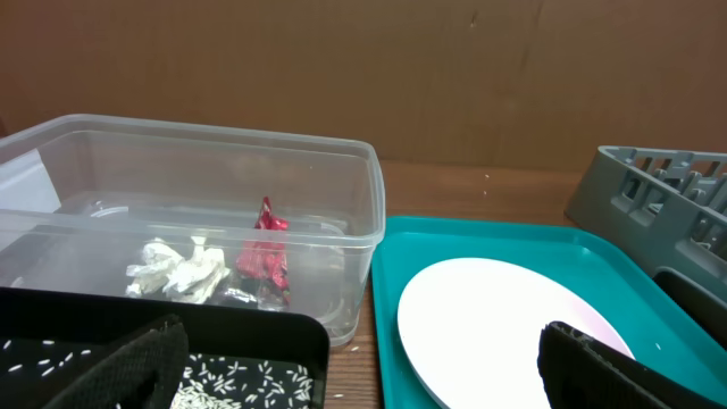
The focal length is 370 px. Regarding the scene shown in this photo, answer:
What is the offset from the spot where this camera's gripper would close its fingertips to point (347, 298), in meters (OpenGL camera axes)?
(-0.012, -0.034, -0.174)

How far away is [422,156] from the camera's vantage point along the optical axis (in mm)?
634

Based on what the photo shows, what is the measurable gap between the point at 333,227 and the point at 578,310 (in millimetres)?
254

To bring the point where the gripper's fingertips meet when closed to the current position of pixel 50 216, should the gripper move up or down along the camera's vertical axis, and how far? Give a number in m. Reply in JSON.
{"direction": "up", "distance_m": 0.027}

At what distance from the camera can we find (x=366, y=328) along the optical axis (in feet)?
1.020

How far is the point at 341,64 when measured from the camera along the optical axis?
54.9cm

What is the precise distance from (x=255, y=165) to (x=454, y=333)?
0.259 metres

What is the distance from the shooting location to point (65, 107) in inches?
21.92

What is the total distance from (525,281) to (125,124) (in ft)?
1.398

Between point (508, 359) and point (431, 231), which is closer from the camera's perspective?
point (508, 359)

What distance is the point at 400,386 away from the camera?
264 millimetres

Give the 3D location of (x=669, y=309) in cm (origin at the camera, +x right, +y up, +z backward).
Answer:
(30.0, -10.2, -35.9)

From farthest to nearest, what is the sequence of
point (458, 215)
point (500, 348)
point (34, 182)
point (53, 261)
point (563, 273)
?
point (458, 215), point (563, 273), point (34, 182), point (500, 348), point (53, 261)

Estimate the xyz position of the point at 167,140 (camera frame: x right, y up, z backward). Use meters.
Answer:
(-0.204, 0.067, -0.379)

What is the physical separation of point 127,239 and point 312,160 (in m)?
0.196

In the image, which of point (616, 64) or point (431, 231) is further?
point (616, 64)

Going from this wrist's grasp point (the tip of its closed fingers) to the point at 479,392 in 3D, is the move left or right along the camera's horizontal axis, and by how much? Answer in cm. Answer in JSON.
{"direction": "right", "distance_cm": 8.2}

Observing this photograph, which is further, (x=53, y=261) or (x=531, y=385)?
(x=531, y=385)

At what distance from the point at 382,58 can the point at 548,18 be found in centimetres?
25.1

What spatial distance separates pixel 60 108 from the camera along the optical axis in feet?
1.828

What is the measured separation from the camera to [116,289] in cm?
25.9

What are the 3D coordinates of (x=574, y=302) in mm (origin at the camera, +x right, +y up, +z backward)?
(190, -88, -333)

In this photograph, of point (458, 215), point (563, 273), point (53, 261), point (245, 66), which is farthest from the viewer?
point (245, 66)

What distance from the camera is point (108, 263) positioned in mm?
246

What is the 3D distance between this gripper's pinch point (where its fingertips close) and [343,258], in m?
0.152

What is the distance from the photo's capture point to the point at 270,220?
390 millimetres

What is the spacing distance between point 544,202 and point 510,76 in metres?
0.204
